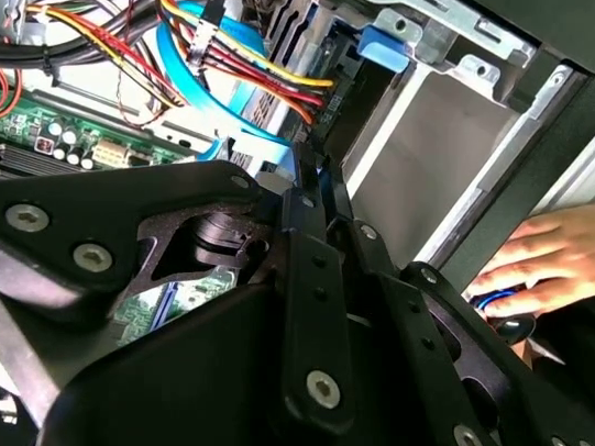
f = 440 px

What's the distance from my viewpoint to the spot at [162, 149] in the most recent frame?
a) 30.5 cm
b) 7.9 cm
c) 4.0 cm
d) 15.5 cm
a
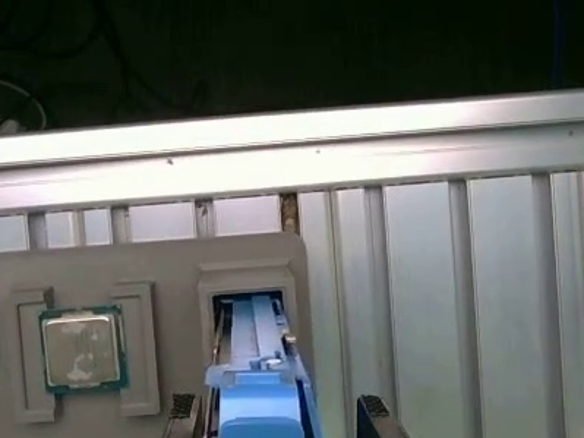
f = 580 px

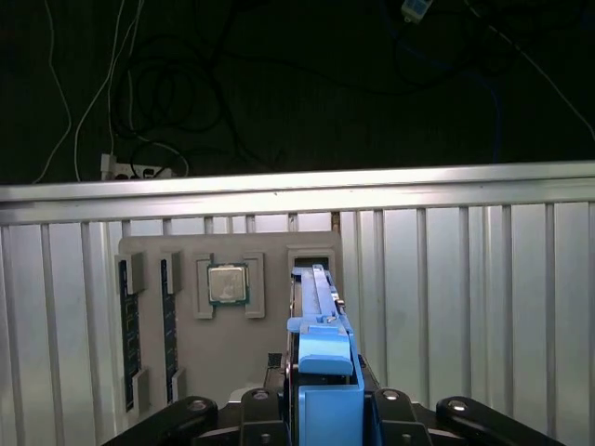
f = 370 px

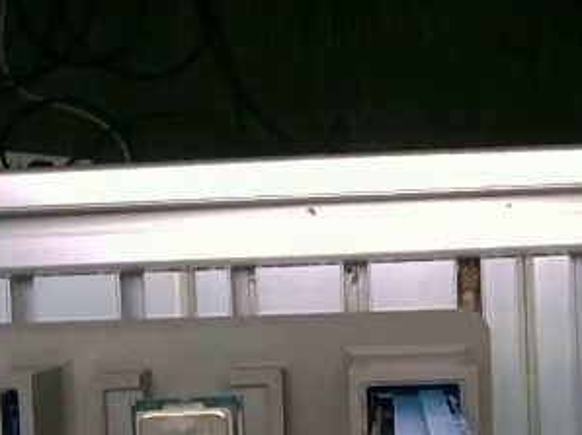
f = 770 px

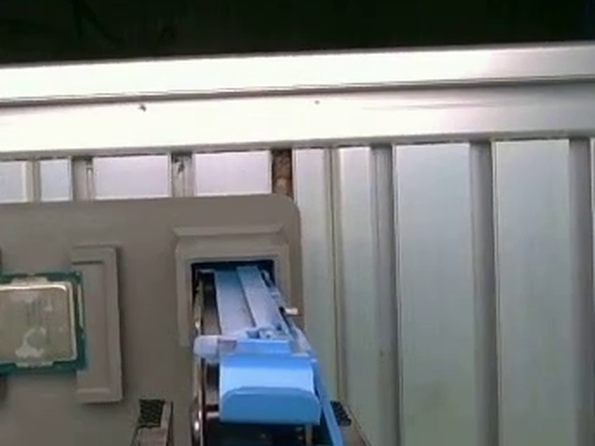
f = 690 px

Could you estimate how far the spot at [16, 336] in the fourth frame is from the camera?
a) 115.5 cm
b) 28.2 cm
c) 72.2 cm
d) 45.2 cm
b
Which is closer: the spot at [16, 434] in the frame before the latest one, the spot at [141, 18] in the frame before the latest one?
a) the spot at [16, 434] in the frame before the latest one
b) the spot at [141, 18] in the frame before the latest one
a
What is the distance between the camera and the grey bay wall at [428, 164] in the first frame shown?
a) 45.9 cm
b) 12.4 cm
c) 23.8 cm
c
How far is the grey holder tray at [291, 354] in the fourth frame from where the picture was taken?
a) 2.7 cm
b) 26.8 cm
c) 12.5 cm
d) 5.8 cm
b
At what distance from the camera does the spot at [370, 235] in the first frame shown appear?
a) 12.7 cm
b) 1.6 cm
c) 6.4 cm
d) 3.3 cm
a
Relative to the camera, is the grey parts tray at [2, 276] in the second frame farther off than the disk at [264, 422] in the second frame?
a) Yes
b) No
a
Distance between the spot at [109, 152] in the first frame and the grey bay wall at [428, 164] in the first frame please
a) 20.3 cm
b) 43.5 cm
a
